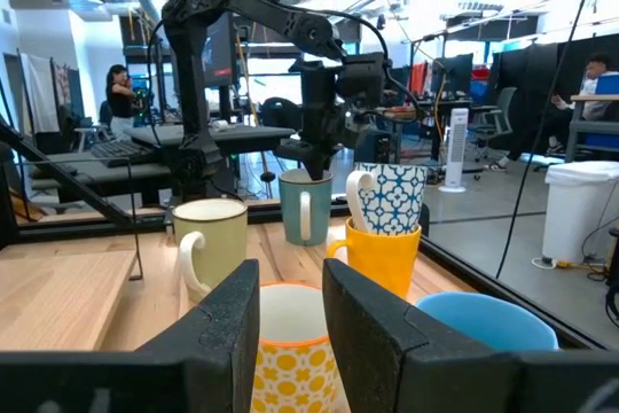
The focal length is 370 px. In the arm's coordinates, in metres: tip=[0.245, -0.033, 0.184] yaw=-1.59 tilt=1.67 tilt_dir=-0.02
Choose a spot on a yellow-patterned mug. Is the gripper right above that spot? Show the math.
Yellow-patterned mug: pixel (297, 373)
Going straight down, the gripper lands: below the image
Gap right in the image ≈ 0.011 m
Gap up in the image ≈ 0.102 m
Image right, in the arm's axes = (cos(yaw), sin(yaw)) = (cos(-1.59), sin(-1.59)) = (-0.019, -1.000)
Image up, in the arm's axes = (-sin(yaw), cos(yaw)) = (1.000, -0.019)
Move = gap right × image right + gap up × image up = 0.011 × (-0.019, -1.000) + 0.102 × (1.000, -0.019) = (0.102, -0.013) m
Target = tip + move = (0.245, -0.033) + (0.102, -0.013) = (0.347, -0.046) m
Length of the move = √(0.102² + (-0.013)²) = 0.103 m
Lined up (within 0.02 m)? 0.103 ≥ 0.02, so no
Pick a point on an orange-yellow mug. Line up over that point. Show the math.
Orange-yellow mug: pixel (381, 254)
Going straight down, the gripper lands: below the image
Gap right in the image ≈ 0.130 m
Gap up in the image ≈ 0.313 m
Image right, in the arm's axes = (cos(yaw), sin(yaw)) = (cos(-1.59), sin(-1.59)) = (-0.019, -1.000)
Image up, in the arm's axes = (-sin(yaw), cos(yaw)) = (1.000, -0.019)
Move = gap right × image right + gap up × image up = 0.130 × (-0.019, -1.000) + 0.313 × (1.000, -0.019) = (0.311, -0.136) m
Target = tip + move = (0.245, -0.033) + (0.311, -0.136) = (0.556, -0.169) m
Length of the move = √(0.311² + (-0.136)²) = 0.339 m
Lined up already (within 0.02 m)? 0.339 ≥ 0.02, so no
